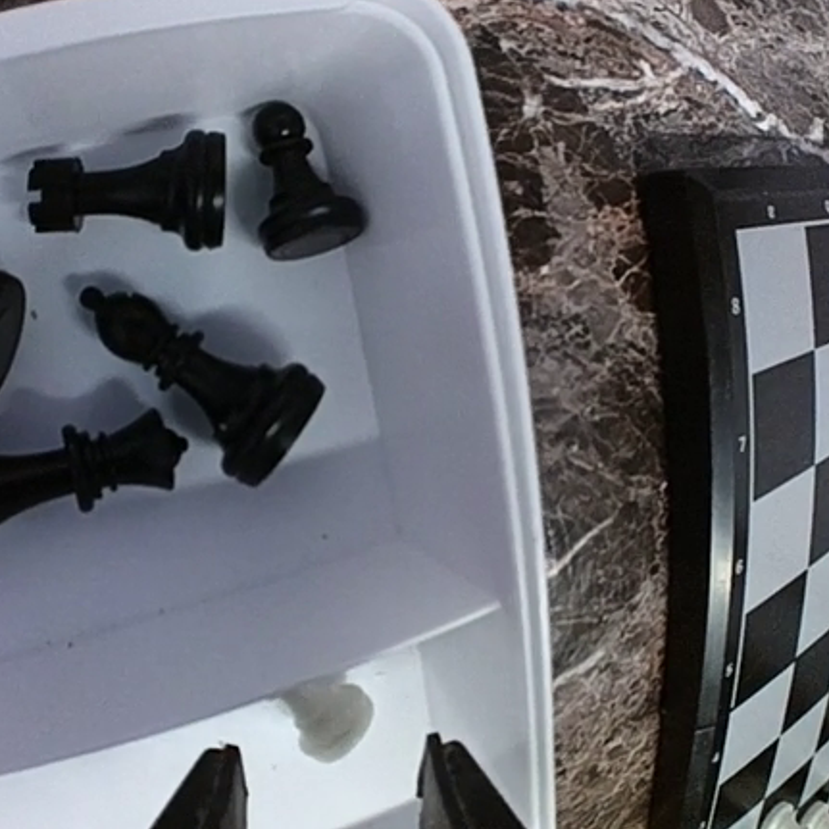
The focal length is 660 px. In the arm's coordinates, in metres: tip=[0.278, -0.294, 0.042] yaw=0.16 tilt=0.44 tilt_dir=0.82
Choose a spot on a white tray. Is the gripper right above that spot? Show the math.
White tray: pixel (131, 622)
Spot straight below the gripper: (294, 710)
Offset right in the image ≈ -0.026 m
Offset up in the image ≈ 0.020 m
Image right, in the arm's axes = (cos(yaw), sin(yaw)) = (cos(0.16), sin(0.16)) = (0.987, 0.159)
Image up, in the arm's axes = (-sin(yaw), cos(yaw)) = (-0.159, 0.987)
Move = offset right * image right + offset up * image up = -0.026 * (0.987, 0.159) + 0.020 * (-0.159, 0.987) = (-0.029, 0.016) m
New position = tip + move = (0.278, -0.294) + (-0.029, 0.016) = (0.249, -0.278) m
Length of the move = sqrt((-0.029)^2 + 0.016^2) = 0.033 m
Lined up (within 0.02 m)? 0.033 >= 0.02, so no
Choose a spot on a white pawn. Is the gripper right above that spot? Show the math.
White pawn: pixel (781, 824)
Spot straight below the gripper: (294, 710)
Offset right in the image ≈ 0.177 m
Offset up in the image ≈ -0.107 m
Image right, in the arm's axes = (cos(yaw), sin(yaw)) = (cos(0.16), sin(0.16)) = (0.987, 0.159)
Image up, in the arm's axes = (-sin(yaw), cos(yaw)) = (-0.159, 0.987)
Move = offset right * image right + offset up * image up = 0.177 * (0.987, 0.159) + (-0.107) * (-0.159, 0.987) = (0.192, -0.077) m
New position = tip + move = (0.278, -0.294) + (0.192, -0.077) = (0.470, -0.371) m
Length of the move = sqrt(0.192^2 + (-0.077)^2) = 0.207 m
Lined up (within 0.02 m)? 0.207 >= 0.02, so no
